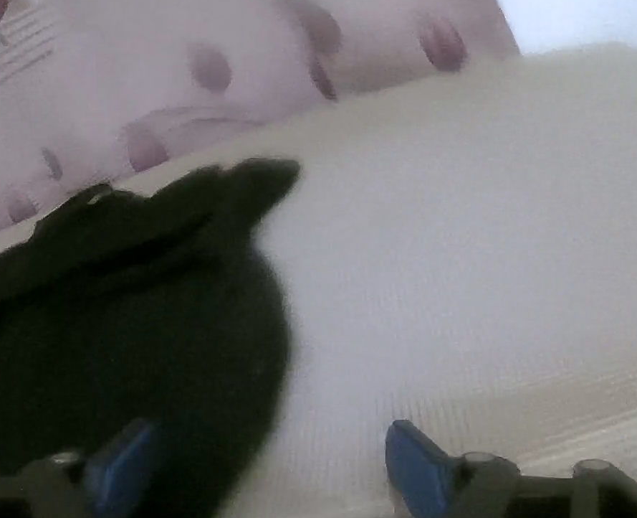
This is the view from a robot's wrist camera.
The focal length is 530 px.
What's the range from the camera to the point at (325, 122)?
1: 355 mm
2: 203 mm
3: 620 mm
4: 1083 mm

3

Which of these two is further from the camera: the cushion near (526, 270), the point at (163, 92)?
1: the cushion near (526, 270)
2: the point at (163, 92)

2

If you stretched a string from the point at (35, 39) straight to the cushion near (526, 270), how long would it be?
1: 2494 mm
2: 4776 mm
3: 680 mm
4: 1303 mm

3

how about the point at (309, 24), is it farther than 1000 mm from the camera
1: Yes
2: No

2

